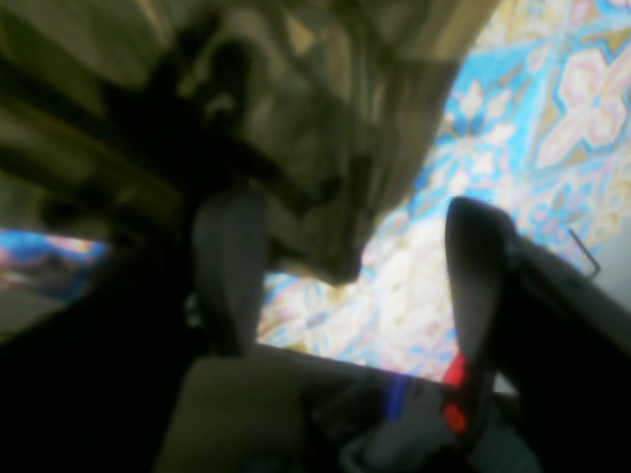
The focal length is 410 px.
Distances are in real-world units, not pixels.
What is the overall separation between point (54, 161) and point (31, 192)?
15mm

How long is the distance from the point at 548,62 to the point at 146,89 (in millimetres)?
190

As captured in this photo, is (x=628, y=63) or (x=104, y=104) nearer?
(x=104, y=104)

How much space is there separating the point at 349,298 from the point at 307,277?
3.9 cm

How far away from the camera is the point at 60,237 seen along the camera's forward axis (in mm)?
168

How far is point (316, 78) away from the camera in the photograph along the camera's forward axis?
0.16 meters

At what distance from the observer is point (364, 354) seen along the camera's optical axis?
0.29 m

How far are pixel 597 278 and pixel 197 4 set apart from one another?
404 mm

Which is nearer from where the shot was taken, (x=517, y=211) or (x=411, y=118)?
(x=411, y=118)

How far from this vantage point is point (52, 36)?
0.419 ft

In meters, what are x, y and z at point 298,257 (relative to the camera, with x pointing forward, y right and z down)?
(0.215, -0.008, 0.011)

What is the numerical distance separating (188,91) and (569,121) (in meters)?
0.21

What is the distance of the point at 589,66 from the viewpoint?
0.692ft

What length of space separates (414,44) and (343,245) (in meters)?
0.10

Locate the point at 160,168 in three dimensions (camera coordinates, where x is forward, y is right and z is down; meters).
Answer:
(0.165, -0.060, -0.027)

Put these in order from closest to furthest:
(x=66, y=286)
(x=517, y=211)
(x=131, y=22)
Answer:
(x=131, y=22), (x=66, y=286), (x=517, y=211)

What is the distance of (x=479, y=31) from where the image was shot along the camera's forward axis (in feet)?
0.58

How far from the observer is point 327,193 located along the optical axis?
0.20 m

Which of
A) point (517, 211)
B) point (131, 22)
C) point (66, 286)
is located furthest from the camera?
point (517, 211)

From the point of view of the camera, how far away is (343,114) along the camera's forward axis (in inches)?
6.98

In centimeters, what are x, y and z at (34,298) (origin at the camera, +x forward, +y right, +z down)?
(18.0, -11.7, 2.6)

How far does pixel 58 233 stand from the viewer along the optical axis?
167 millimetres
